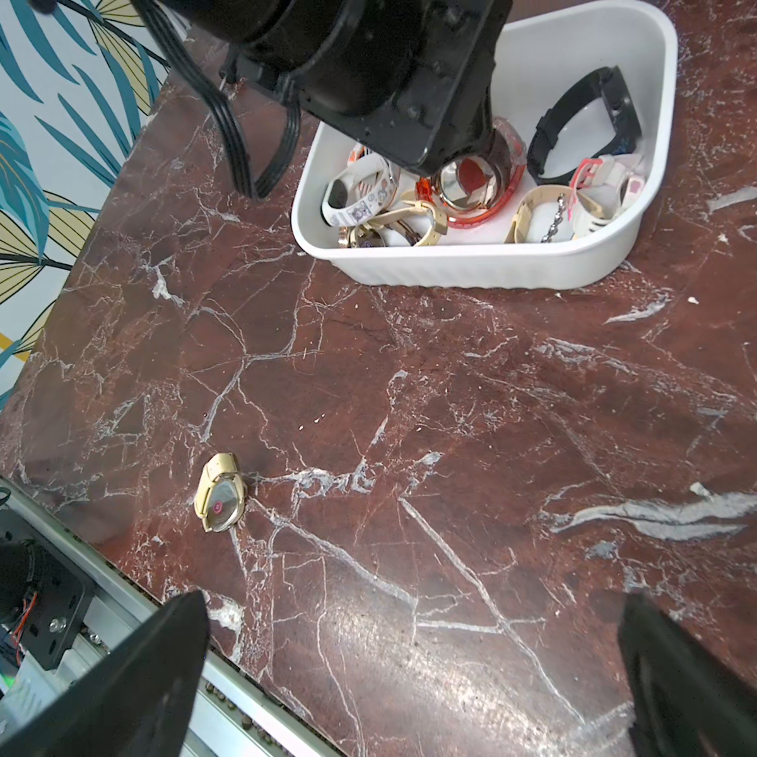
I want to know how far the white storage box located at column 551, row 48 is from the camera. In centimeters, please. Answer in JSON.
Answer:
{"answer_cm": 28.7}
which way in the cam pic up or down so the jaws face the white storage box located at column 551, row 48
Answer in JSON.
Answer:
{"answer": "up"}
Relative to where the hand is now, is the white storage box located at column 551, row 48 left or right? Answer in JSON.
Answer:
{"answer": "right"}
